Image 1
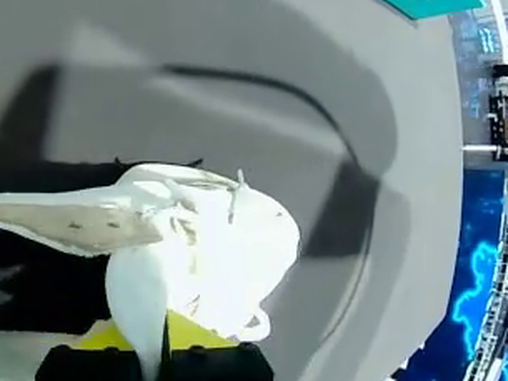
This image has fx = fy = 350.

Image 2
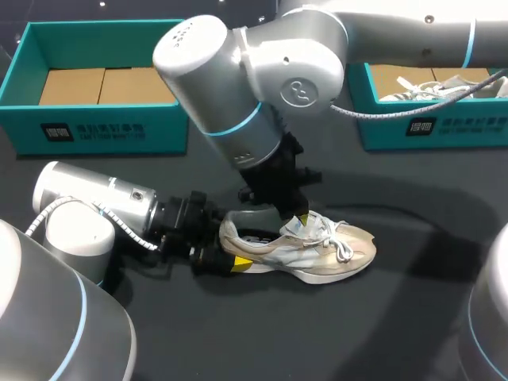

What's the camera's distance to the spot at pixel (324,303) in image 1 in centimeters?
36
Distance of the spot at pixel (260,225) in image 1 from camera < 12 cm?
no
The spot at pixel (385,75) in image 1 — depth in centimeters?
43
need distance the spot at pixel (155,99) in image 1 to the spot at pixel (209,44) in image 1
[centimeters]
6
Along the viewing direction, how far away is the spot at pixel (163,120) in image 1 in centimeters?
23
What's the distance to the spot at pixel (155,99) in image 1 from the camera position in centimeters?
22
